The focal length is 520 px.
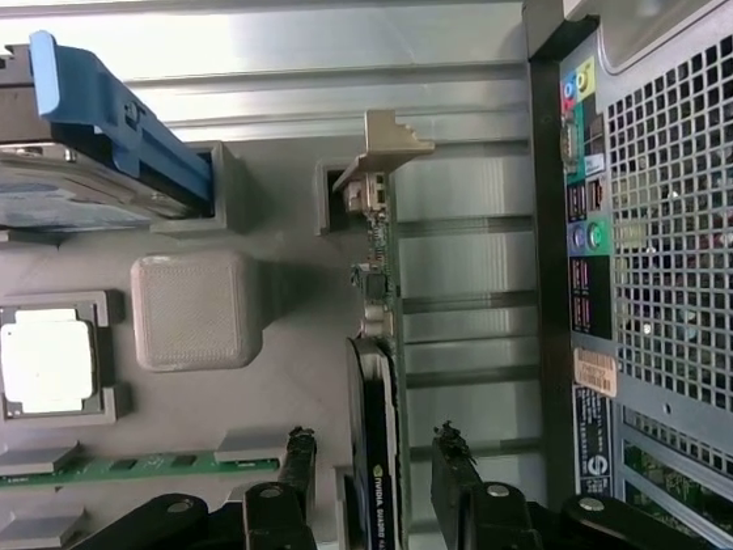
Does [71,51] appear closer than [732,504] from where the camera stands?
Yes

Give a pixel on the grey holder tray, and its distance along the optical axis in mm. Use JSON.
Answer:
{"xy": [288, 172], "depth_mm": 260}

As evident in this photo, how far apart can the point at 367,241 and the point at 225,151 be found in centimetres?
8.1

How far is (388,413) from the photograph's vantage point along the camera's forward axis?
0.186 m

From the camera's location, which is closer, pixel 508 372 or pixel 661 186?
pixel 661 186

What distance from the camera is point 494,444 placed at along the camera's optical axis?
0.273 m

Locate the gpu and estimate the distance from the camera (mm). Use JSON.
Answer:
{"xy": [378, 496], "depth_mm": 188}

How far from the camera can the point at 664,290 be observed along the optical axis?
0.184m

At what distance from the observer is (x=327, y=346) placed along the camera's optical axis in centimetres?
26.3

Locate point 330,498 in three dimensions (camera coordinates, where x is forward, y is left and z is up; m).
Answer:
(0.262, 0.019, -0.116)

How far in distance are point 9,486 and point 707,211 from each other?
0.299 metres

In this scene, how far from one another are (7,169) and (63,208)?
0.066 metres

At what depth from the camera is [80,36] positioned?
0.853ft

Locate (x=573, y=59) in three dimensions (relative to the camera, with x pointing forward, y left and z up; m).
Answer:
(0.238, -0.094, 0.097)

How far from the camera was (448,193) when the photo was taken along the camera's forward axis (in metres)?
0.270

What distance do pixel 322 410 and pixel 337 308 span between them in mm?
53

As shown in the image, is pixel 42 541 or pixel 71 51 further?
pixel 42 541

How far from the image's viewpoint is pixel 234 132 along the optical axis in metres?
0.264

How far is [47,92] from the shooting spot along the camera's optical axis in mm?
99
